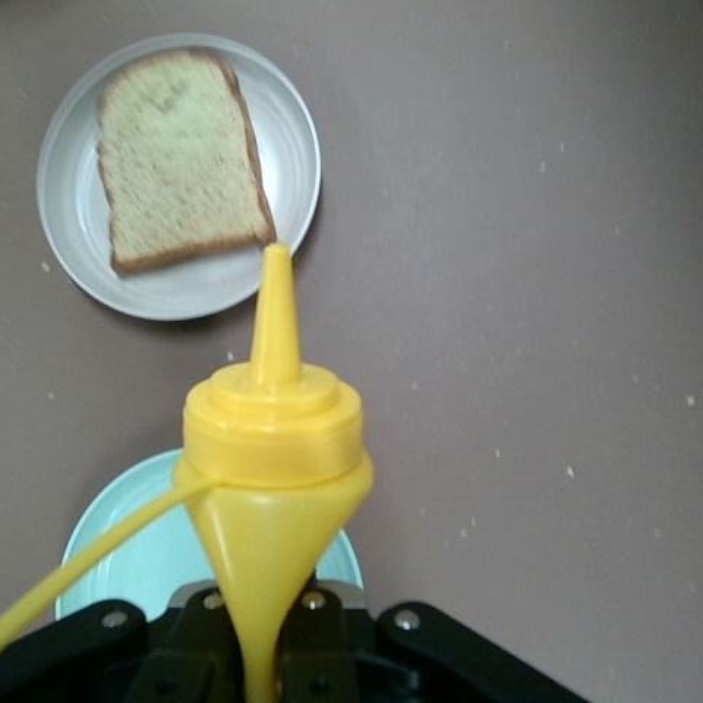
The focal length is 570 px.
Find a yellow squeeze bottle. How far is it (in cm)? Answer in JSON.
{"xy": [274, 425], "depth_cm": 10.4}
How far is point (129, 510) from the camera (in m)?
0.372
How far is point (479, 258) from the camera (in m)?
0.382
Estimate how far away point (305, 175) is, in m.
0.384
